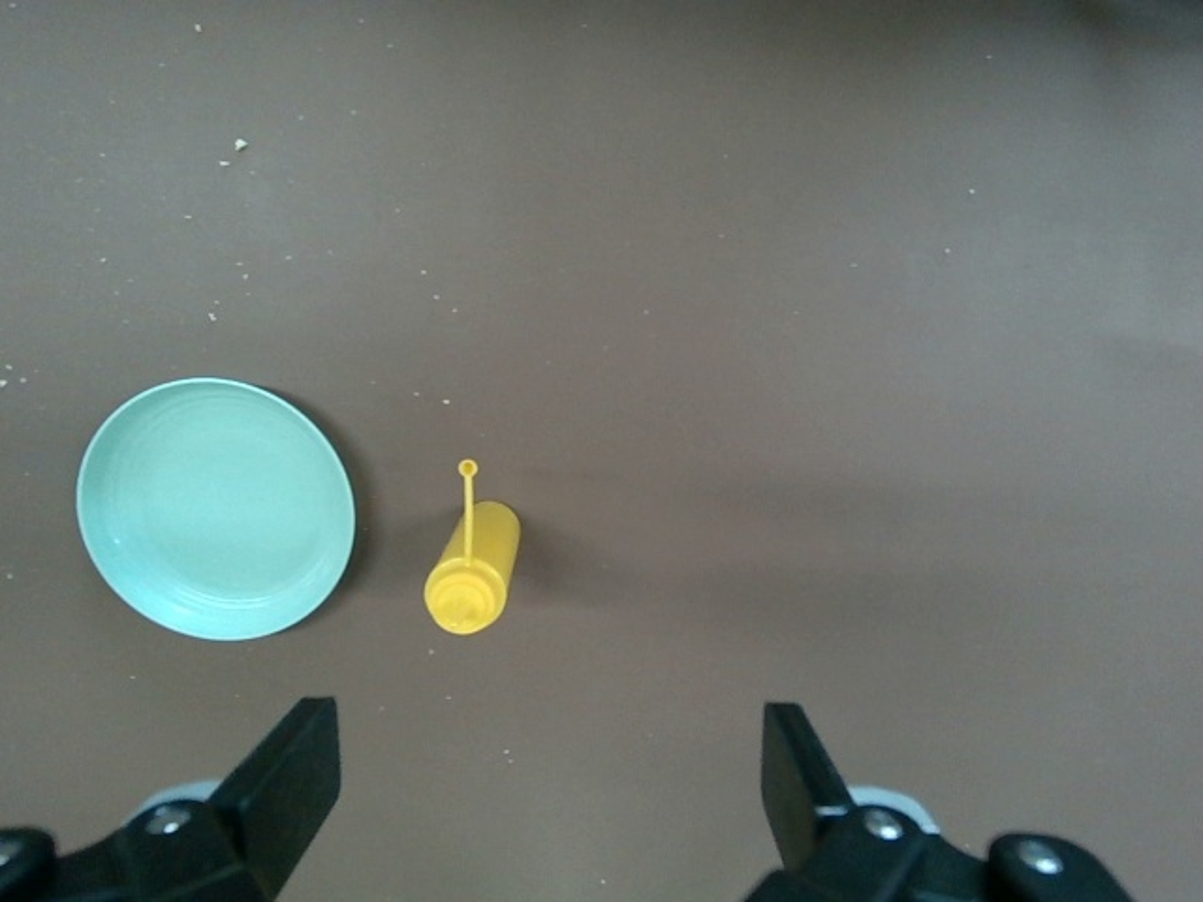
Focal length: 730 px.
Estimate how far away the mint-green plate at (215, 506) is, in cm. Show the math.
Actual size ≈ 19.6 cm
Edge pixels: (78, 509), (352, 509)
Apparent size = 352 - 78 = 274 px
Distance = focal length × actual size / apparent size = 730 × 19.6 / 274 = 52.2 cm
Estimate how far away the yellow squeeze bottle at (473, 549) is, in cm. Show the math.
Actual size ≈ 4.3 cm
Edge pixels: (447, 542), (514, 561)
Apparent size = √((514 - 447)² + (561 - 542)²) = 70 px
Distance = focal length × actual size / apparent size = 730 × 4.3 / 70 = 44.8 cm
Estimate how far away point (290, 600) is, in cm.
55.4
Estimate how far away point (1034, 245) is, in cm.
55.3
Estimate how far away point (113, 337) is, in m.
0.526
